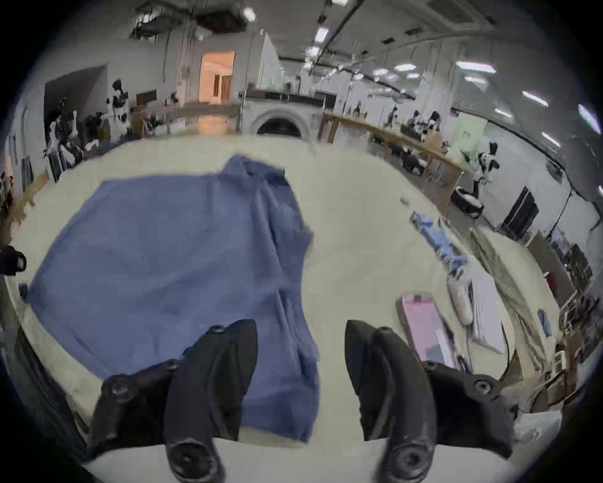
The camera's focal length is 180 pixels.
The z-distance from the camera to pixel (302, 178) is 49.3 cm.
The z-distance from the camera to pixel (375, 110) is 559.2 cm.
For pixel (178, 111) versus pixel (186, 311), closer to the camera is pixel (186, 311).
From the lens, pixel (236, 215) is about 31.4 cm away.
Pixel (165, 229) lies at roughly 26.3 cm from the camera.
